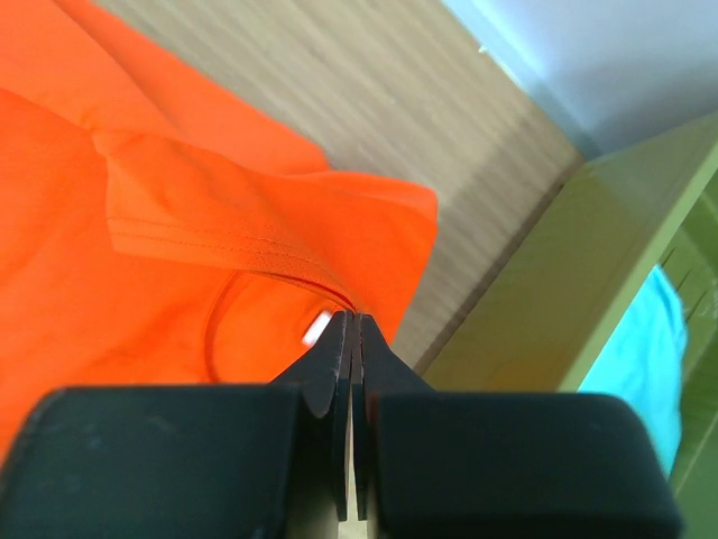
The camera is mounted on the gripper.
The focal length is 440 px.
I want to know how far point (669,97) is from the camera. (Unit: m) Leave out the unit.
0.371
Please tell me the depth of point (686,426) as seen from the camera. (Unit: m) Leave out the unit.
0.417
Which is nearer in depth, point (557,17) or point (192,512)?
point (192,512)
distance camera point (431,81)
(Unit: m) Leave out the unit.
0.373
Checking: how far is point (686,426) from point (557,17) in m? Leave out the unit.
0.396
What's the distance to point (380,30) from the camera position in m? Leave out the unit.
0.358
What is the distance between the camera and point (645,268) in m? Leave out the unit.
0.229
